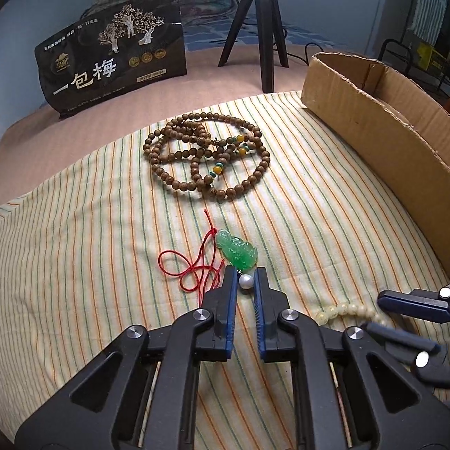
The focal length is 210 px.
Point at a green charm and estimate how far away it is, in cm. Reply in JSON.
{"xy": [239, 252], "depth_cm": 12.9}
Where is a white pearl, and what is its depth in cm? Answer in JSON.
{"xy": [245, 281], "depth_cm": 11.8}
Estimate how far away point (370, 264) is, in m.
0.126
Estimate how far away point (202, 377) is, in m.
0.093
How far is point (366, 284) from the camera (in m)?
0.119
